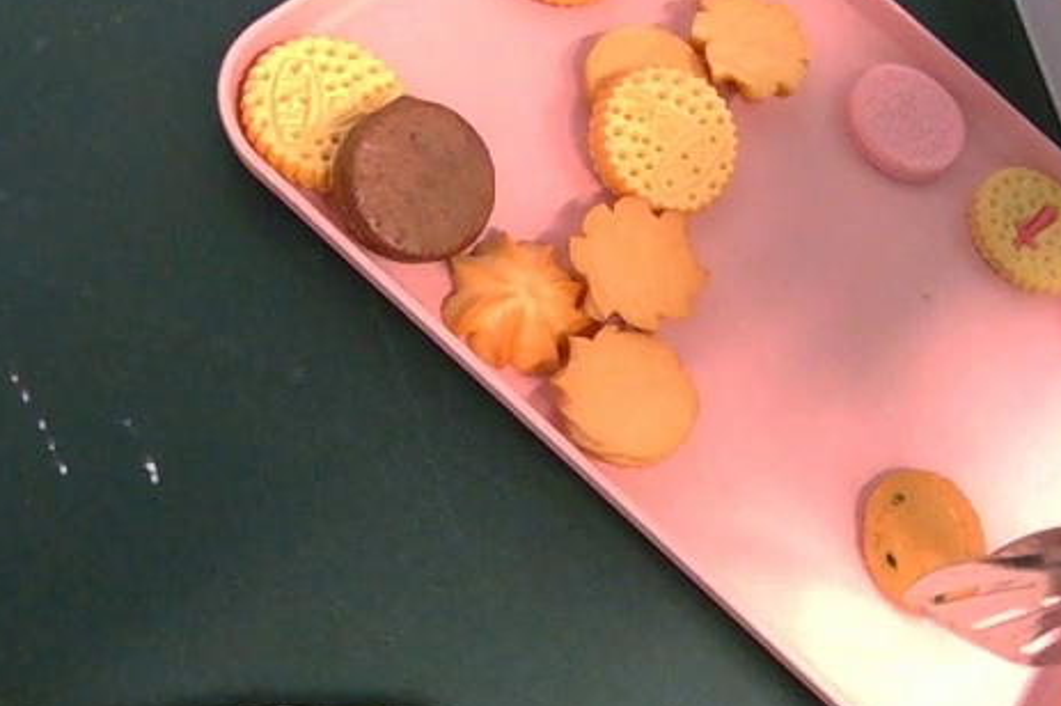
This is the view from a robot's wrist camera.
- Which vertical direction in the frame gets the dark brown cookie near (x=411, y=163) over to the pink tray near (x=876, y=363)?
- down
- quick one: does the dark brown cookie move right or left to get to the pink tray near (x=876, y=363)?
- right
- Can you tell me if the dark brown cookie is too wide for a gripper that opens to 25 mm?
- yes
